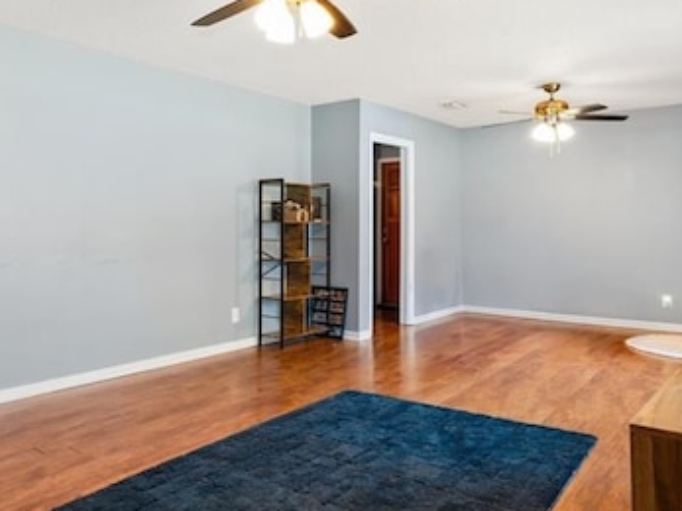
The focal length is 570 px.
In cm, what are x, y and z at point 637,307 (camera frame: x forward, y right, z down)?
(653, 322, 57)

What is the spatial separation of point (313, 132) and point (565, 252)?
3304mm

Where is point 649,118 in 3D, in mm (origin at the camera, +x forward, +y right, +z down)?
(6400, 3291, -1477)

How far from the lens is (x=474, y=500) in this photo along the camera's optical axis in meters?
2.43

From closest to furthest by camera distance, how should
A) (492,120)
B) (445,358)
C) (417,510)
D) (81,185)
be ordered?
1. (417,510)
2. (81,185)
3. (445,358)
4. (492,120)

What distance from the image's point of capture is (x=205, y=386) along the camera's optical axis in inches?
157

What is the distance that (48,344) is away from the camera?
3.73 metres

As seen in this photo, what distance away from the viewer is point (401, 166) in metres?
6.58

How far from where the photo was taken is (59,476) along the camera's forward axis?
2.51 meters

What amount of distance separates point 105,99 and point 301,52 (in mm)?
1493

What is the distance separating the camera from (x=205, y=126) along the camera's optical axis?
4801mm

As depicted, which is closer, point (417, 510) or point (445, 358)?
point (417, 510)

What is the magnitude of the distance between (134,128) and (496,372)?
3.39 meters

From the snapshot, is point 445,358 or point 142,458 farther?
point 445,358

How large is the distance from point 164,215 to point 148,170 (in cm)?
38

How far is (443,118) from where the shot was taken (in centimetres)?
683

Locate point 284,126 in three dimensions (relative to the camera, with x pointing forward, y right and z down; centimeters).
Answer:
(562, -59, -129)

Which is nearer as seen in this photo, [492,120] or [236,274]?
[236,274]

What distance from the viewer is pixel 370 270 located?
19.4ft

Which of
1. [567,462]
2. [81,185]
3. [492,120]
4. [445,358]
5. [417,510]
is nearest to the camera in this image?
[417,510]

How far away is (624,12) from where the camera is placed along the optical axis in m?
3.51

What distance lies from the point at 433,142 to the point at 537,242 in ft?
5.73

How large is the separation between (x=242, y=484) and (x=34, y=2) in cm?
288
